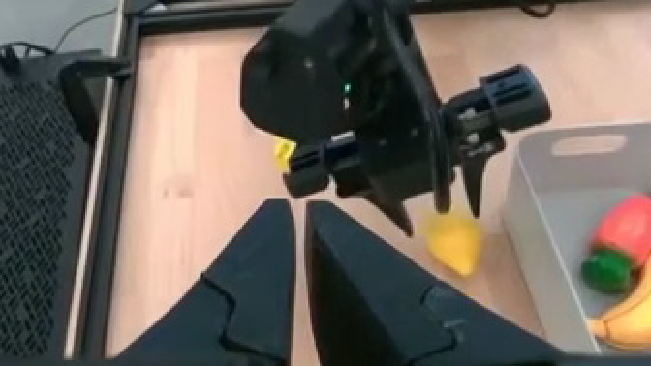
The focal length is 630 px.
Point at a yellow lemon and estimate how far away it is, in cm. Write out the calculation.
Location: (454, 231)
Endpoints: (423, 225), (478, 252)
Apparent size = sqrt((478 - 423)^2 + (252 - 225)^2) = 61 px
Actual size ≈ 4.6 cm
Distance from the camera = focal length * actual size / apparent size = 630 * 4.6 / 61 = 47.5 cm
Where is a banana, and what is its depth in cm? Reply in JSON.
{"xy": [642, 320], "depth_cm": 43.4}
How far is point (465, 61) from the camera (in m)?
0.650
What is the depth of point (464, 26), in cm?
68.4
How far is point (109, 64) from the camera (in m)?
0.642
